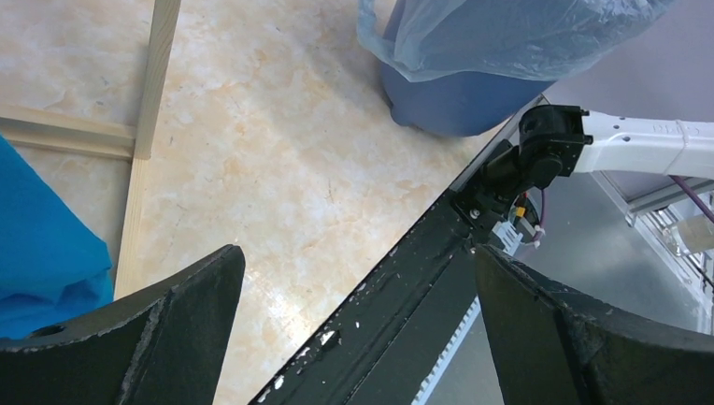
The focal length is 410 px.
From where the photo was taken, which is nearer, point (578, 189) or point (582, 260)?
point (582, 260)

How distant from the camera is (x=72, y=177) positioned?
1.094 feet

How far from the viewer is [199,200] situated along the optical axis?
380mm

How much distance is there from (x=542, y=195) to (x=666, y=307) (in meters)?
0.34

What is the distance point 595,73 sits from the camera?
0.72 metres

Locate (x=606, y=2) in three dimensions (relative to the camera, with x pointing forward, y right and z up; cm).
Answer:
(32.4, 20.4, 16.3)

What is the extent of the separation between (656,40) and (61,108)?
82.1 cm

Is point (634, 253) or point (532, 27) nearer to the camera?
point (532, 27)

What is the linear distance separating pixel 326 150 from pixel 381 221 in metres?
0.11

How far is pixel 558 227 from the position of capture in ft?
2.12

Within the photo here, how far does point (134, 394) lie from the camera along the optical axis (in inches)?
3.07

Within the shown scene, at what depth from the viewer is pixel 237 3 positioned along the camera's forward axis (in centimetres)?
50.1

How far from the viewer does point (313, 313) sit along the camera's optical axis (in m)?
0.39

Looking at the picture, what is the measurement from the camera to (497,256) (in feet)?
0.42

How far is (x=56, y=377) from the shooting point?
0.189 ft

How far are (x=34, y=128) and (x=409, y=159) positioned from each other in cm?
39.8

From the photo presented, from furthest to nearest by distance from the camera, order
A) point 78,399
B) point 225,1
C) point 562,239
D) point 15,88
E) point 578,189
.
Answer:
point 578,189 → point 562,239 → point 225,1 → point 15,88 → point 78,399

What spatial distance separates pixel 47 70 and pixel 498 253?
1.375 feet

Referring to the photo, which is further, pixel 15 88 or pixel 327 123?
pixel 327 123

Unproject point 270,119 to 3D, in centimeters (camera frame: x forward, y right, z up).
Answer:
(45.7, -9.8, 9.4)

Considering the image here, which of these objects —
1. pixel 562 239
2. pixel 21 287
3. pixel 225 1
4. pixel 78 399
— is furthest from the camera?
pixel 562 239

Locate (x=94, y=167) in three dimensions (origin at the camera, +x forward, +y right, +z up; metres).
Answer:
(0.344, -0.225, 0.030)

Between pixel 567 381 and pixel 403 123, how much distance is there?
0.49 meters
